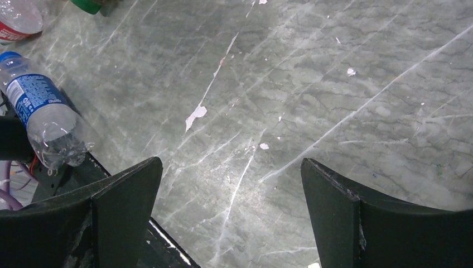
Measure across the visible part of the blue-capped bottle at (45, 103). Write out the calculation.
True size ≈ 5.7 cm
Edges: (23, 123), (59, 92)
Apparent size = √((59 − 23)² + (123 − 92)²) = 48 px
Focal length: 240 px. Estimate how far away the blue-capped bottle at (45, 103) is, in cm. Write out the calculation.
Depth = focal length × true size / apparent size = 240 × 5.7 / 48 = 28.5 cm
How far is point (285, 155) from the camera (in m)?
0.211
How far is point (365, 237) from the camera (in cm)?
7.4
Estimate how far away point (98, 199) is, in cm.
8.4
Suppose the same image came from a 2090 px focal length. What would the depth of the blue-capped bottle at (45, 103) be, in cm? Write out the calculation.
Depth = focal length × true size / apparent size = 2090 × 5.7 / 48 = 248.2 cm
